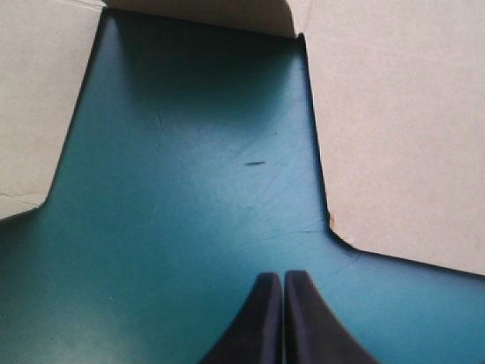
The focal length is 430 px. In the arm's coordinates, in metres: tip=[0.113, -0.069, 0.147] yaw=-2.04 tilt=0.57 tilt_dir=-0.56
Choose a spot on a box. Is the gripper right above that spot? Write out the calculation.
Box: pixel (440, 132)
Going straight down, the gripper lands at: (273, 294)
Error right in the picture ≈ 0.085 m
Error up in the picture ≈ 0.076 m
Picture right, in the arm's axes = (cos(yaw), sin(yaw)) = (cos(-2.04), sin(-2.04)) = (-0.452, -0.892)
Picture up, in the arm's axes = (-sin(yaw), cos(yaw)) = (0.892, -0.452)
Move = error right * picture right + error up * picture up = 0.085 * (-0.452, -0.892) + 0.076 * (0.892, -0.452) = (0.029, -0.110) m
Target = tip + move = (0.113, -0.069) + (0.029, -0.110) = (0.142, -0.179) m
Length of the move = sqrt(0.029^2 + (-0.110)^2) = 0.114 m
Lined up (within 0.02 m)? 0.114 >= 0.02, so no
